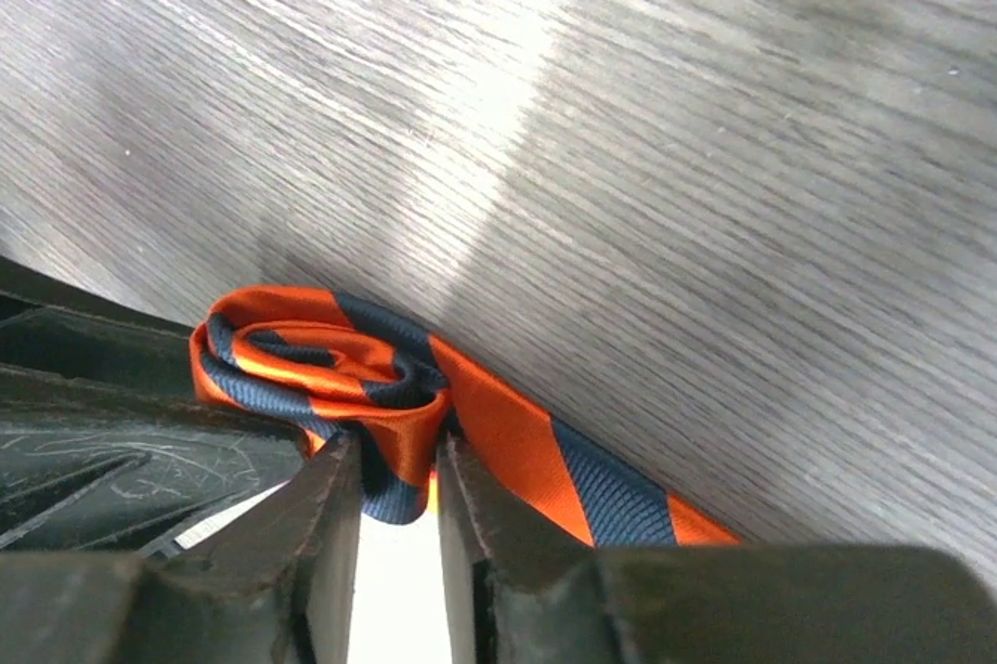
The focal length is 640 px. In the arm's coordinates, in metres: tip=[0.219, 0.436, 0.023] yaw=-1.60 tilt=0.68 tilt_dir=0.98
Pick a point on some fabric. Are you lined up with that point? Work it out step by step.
Fabric: pixel (306, 357)
Spot straight below the gripper: (398, 442)
Error right in the image ≈ -0.017 m
Error up in the image ≈ 0.023 m
Image right, in the arm's axes = (cos(yaw), sin(yaw)) = (cos(-1.60), sin(-1.60)) = (-0.029, -1.000)
Image up, in the arm's axes = (-sin(yaw), cos(yaw)) = (1.000, -0.029)
Move = error right × image right + error up × image up = -0.017 × (-0.029, -1.000) + 0.023 × (1.000, -0.029) = (0.023, 0.016) m
New position = tip + move = (0.219, 0.436) + (0.023, 0.016) = (0.242, 0.452) m
Distance to move = √(0.023² + 0.016²) = 0.028 m
Lined up (within 0.02 m)? 0.028 ≥ 0.02, so no
